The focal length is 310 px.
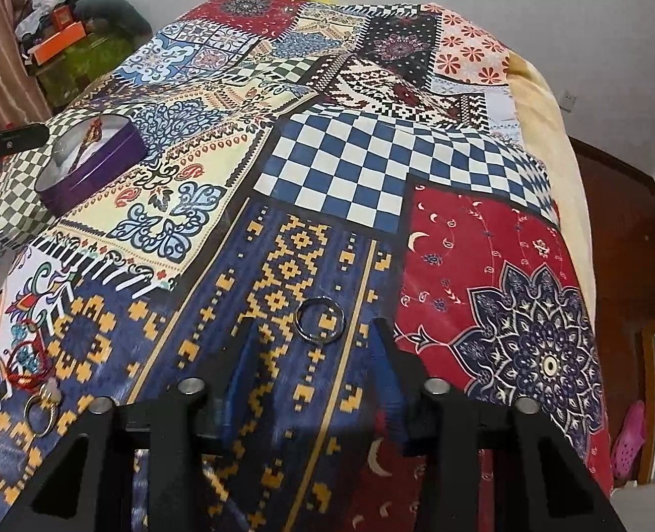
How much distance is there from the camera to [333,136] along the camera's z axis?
190 millimetres

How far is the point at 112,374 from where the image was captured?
0.319 ft

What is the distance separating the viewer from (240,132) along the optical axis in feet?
0.586

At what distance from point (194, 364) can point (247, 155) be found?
12.4cm

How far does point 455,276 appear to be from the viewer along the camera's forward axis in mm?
152

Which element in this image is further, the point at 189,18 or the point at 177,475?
the point at 189,18

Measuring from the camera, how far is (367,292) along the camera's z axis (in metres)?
0.147

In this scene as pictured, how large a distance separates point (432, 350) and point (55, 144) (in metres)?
0.338

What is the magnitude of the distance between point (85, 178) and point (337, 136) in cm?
18.7

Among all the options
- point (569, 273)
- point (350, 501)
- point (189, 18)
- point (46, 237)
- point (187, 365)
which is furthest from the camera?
point (189, 18)

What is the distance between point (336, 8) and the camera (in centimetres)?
47.6

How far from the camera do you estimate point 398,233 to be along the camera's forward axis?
16.7cm

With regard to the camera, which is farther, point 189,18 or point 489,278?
point 189,18

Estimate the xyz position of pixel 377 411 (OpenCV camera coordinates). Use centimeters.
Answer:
(2.0, 5.6, 11.0)

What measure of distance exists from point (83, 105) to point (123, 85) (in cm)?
9.9

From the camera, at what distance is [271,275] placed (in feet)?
0.481

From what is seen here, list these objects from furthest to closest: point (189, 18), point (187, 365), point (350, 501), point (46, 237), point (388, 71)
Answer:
point (189, 18)
point (388, 71)
point (46, 237)
point (187, 365)
point (350, 501)

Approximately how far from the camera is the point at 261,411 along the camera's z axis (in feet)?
0.347

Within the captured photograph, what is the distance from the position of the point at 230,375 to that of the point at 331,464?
0.170 ft

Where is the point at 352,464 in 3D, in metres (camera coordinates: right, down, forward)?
(0.010, 0.071, 0.096)

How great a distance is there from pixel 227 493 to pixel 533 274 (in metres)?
0.186

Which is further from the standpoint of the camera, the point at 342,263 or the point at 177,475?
the point at 342,263

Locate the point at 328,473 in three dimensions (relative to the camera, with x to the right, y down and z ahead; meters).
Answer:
(0.002, 0.074, 0.093)
